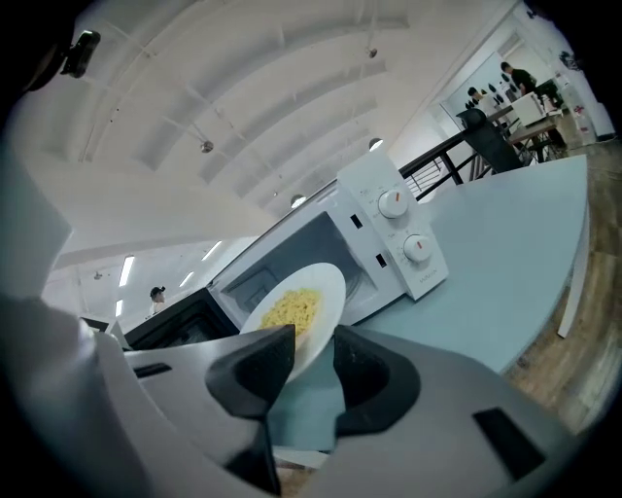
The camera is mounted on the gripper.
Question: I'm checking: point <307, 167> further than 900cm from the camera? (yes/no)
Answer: no

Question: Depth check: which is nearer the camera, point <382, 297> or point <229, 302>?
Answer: point <382, 297>

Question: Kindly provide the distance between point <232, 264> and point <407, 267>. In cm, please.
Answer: approximately 31.4cm

